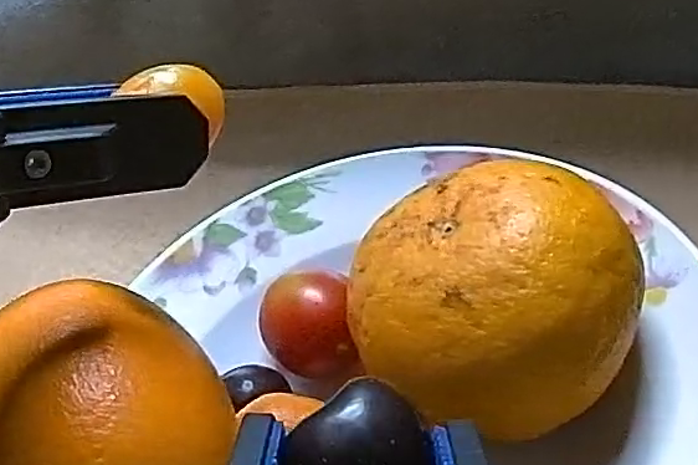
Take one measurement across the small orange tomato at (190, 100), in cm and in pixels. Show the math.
Actual size ≈ 2.1 cm
Edges: (144, 69), (224, 124)
Size in the image = √((224 - 144)² + (124 - 69)²) = 97 px
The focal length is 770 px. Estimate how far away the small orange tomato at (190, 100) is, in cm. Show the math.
Depth = focal length × actual size / size in the image = 770 × 2.1 / 97 = 16.7 cm
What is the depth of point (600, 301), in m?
0.159
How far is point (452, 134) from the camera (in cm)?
27.9
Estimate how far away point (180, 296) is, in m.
0.234
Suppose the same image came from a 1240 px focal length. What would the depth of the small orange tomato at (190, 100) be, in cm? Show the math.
Depth = focal length × actual size / size in the image = 1240 × 2.1 / 97 = 26.8 cm
